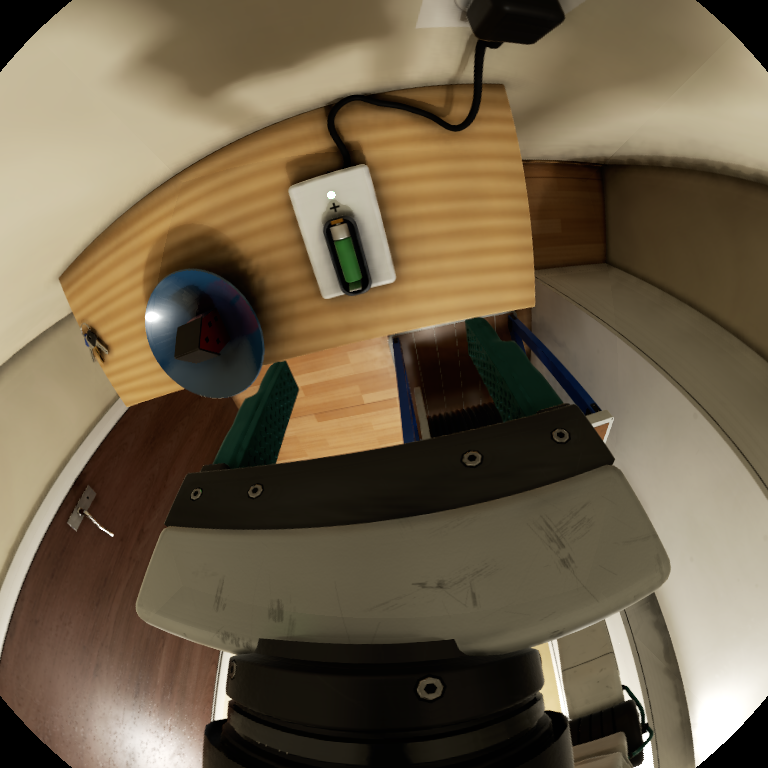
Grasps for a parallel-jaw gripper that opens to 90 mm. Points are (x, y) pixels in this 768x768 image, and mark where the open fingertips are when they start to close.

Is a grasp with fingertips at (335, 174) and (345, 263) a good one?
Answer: No

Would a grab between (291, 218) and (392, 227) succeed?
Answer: Yes

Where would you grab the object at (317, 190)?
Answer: [[296, 245], [393, 218]]

